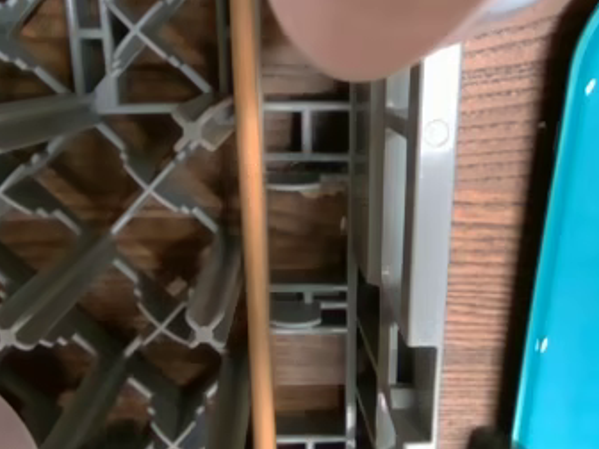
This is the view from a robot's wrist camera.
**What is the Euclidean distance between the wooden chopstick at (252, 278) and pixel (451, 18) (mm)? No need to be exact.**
131 mm

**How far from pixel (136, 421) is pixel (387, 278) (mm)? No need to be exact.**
147 mm

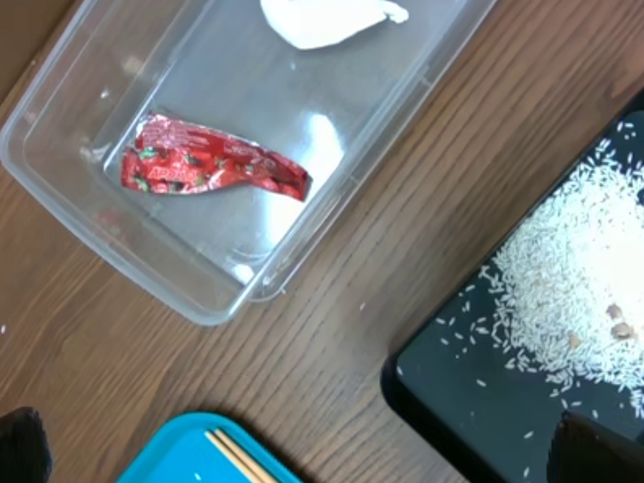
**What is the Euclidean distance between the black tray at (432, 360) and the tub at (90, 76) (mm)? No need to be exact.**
302 mm

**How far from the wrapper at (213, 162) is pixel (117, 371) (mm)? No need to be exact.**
184 mm

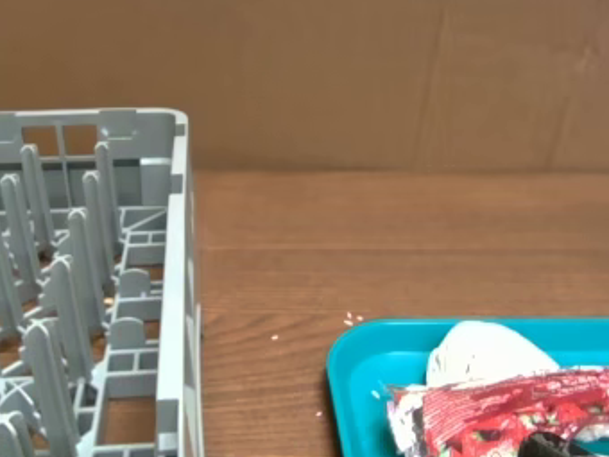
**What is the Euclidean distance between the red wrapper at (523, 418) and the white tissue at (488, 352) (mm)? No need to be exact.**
46 mm

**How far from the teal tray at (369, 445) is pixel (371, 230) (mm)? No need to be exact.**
240 mm

